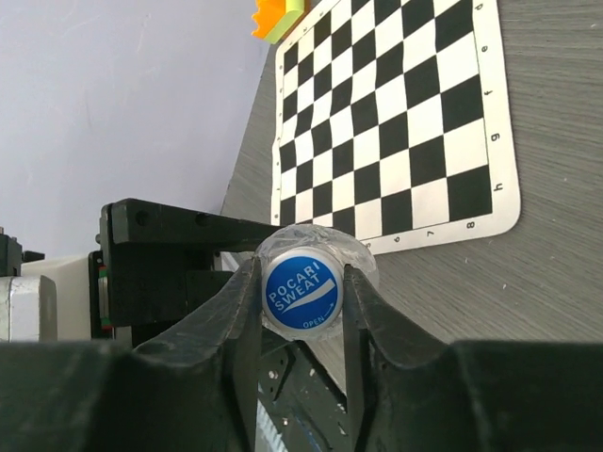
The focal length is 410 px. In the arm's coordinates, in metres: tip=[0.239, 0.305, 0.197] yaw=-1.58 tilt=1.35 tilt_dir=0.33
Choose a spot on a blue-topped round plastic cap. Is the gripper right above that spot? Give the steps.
Blue-topped round plastic cap: pixel (303, 294)
Going straight down, the gripper lands at: (553, 303)
Error right in the picture ≈ 0.015 m (as if seen from straight overhead; perspective puts the point's pixel left of the landing spot)
Error up in the picture ≈ -0.010 m (as if seen from straight overhead; perspective puts the point's pixel above the landing spot)
Picture right, in the arm's axes = (cos(yaw), sin(yaw)) = (cos(-1.58), sin(-1.58)) = (-0.009, -1.000)
Picture up, in the arm's axes = (-sin(yaw), cos(yaw)) = (1.000, -0.009)
Move = error right * picture right + error up * picture up = 0.015 * (-0.009, -1.000) + (-0.010) * (1.000, -0.009) = (-0.010, -0.015) m
Target = tip + move = (0.239, 0.305) + (-0.010, -0.015) = (0.229, 0.290) m
Length of the move = sqrt((-0.010)^2 + (-0.015)^2) = 0.018 m
Lined up (within 0.02 m)? 0.018 < 0.02, so yes
